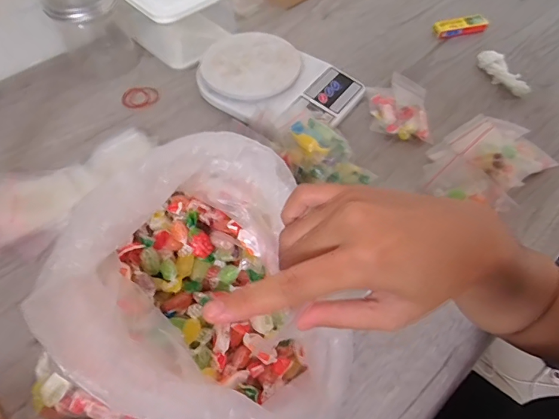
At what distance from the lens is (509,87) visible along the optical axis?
56.5 cm

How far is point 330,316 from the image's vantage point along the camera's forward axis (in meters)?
0.22

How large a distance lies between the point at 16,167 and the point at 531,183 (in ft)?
1.99

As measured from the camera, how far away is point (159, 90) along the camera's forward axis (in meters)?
0.59

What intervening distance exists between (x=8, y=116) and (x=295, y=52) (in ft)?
1.28

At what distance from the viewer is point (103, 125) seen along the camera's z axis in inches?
22.02

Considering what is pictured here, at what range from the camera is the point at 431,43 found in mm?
649

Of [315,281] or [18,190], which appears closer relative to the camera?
[315,281]

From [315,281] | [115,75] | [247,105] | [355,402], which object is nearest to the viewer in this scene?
[315,281]

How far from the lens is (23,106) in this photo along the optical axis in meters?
0.57

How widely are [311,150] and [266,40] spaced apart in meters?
0.23

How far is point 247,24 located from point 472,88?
1.154 ft

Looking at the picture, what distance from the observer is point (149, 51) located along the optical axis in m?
0.64

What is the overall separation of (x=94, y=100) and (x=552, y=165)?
1.958 ft

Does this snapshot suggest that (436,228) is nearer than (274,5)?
Yes

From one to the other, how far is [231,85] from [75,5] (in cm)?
21.8

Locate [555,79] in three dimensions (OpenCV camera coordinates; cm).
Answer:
(39.5, -18.6, 58.1)

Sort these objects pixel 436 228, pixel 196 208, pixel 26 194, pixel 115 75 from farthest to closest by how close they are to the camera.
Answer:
pixel 115 75
pixel 26 194
pixel 196 208
pixel 436 228

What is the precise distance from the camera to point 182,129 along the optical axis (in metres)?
0.56

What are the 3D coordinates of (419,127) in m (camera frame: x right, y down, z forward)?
(0.177, -0.104, 0.521)

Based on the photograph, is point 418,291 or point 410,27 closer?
point 418,291

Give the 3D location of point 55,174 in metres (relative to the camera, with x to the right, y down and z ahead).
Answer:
(-0.252, -0.040, 0.484)

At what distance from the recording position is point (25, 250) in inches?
17.49
